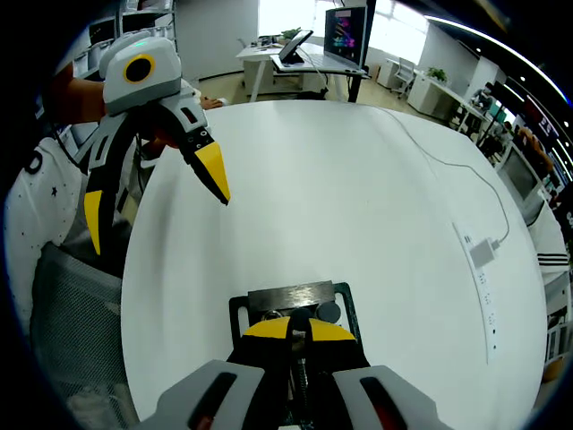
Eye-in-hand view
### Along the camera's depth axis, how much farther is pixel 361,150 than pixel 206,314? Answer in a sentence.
Pixel 361,150 is 16 centimeters farther back.

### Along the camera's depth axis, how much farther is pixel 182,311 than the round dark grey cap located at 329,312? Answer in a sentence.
Pixel 182,311 is 4 centimeters farther back.

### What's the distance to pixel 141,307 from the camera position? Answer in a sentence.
The depth is 17 centimeters.

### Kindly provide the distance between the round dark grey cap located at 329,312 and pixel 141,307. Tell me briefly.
Roughly 24 centimeters in a straight line.

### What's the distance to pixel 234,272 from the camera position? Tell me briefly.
Maybe 21 centimeters.

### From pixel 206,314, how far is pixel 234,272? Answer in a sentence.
It's about 6 centimeters.

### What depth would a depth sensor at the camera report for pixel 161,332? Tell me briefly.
About 16 centimeters.

